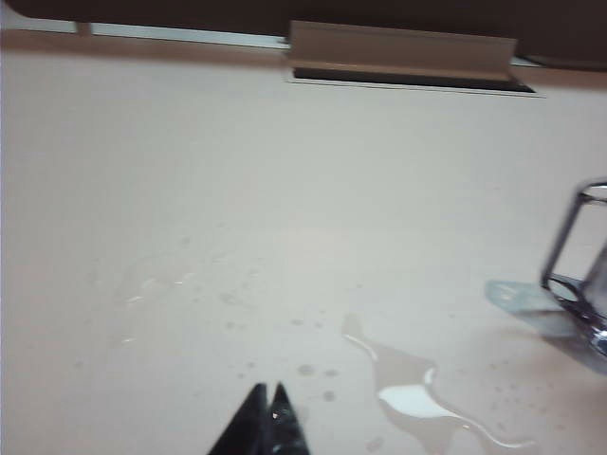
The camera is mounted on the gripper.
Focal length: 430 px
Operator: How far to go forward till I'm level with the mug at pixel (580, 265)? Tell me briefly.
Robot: Looks like 0.219 meters.
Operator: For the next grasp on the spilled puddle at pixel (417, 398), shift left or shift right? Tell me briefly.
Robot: Easy: right.
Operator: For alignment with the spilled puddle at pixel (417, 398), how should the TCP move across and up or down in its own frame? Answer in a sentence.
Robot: Move the gripper 0.065 meters to the right and 0.114 meters down.
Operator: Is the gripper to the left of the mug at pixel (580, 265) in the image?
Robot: yes
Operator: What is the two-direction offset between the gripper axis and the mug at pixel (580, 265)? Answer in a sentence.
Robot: The alignment correction needed for the mug at pixel (580, 265) in the end effector's frame is 0.217 meters to the right and 0.110 meters down.
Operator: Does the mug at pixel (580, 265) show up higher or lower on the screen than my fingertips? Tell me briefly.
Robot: The mug at pixel (580, 265) is higher in the picture.
